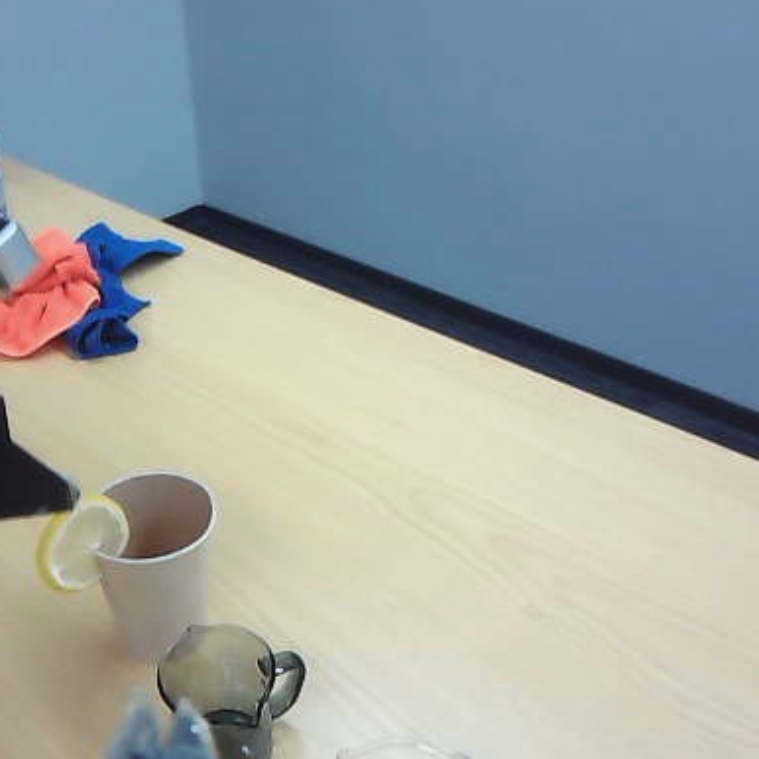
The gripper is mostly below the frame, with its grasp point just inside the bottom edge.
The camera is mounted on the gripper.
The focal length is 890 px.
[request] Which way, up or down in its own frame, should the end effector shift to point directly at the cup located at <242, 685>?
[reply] Down.
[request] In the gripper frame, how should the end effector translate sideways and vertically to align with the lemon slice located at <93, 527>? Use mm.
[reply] Left: 81 mm, down: 233 mm.
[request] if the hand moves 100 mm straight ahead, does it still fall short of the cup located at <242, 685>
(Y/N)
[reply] Y.
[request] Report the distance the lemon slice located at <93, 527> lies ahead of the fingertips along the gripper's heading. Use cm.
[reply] About 30.1 cm.
